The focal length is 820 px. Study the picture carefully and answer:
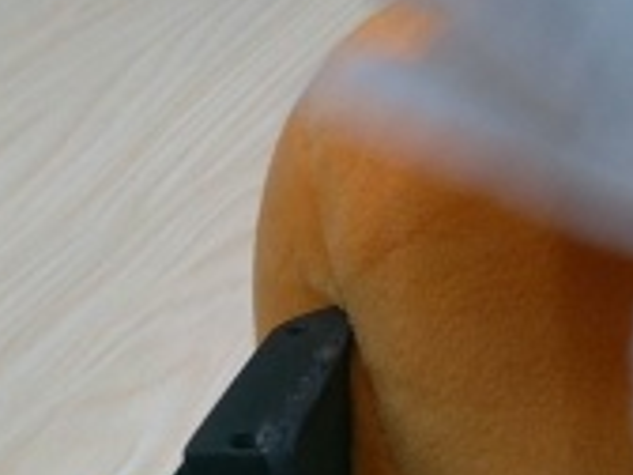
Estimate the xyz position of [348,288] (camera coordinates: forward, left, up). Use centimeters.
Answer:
(8.7, -0.4, -0.5)

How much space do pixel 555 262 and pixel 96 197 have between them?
0.846 feet

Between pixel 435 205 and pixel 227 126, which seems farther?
pixel 227 126

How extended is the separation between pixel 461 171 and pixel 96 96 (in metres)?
0.316

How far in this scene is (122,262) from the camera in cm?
28.1

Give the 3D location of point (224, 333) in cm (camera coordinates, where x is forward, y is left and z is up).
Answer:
(24.7, 2.5, -2.8)

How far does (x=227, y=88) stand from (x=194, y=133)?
0.117 feet

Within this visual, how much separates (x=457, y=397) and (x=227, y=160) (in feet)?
0.821

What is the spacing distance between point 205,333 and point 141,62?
184 millimetres

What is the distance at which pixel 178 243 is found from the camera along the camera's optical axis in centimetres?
28.5

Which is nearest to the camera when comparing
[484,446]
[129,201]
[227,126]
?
[484,446]

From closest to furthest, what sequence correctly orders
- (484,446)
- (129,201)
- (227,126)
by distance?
(484,446) → (129,201) → (227,126)

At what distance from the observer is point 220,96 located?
0.360 m

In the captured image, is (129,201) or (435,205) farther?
(129,201)

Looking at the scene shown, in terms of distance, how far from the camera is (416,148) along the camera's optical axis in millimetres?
81

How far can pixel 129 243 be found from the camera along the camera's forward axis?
0.949 ft

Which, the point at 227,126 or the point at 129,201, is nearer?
the point at 129,201

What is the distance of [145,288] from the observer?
26.9 cm

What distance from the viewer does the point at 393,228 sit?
8.2 cm

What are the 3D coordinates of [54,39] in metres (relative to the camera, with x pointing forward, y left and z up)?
(0.424, 0.116, 0.090)

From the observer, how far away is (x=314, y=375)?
81 millimetres

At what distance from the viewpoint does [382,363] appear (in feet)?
0.273
